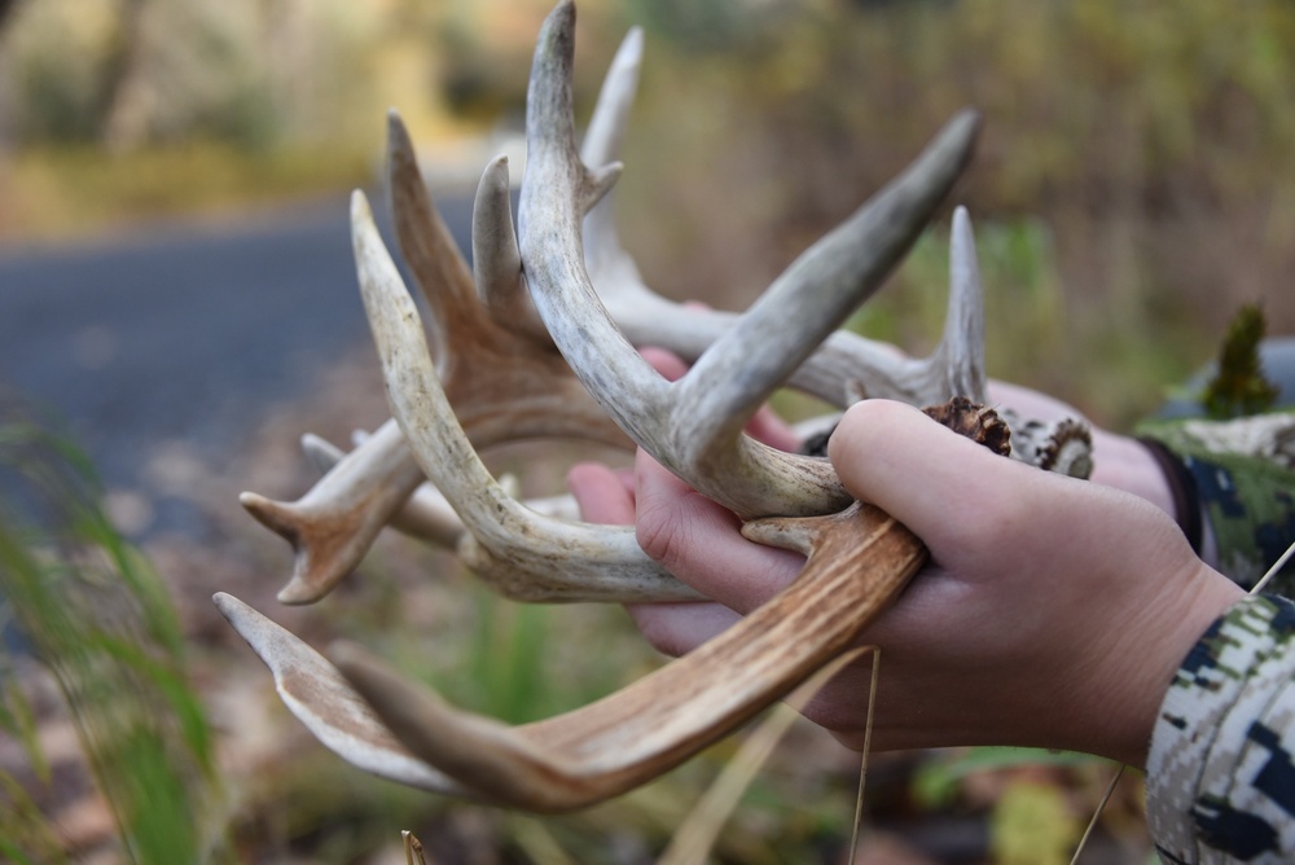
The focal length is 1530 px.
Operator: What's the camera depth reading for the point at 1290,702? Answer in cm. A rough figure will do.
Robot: around 31 centimeters
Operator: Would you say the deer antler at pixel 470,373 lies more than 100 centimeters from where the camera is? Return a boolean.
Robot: false
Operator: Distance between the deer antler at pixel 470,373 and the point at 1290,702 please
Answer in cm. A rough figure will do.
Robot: around 25 centimeters
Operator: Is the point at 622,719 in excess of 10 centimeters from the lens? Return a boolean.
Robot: true
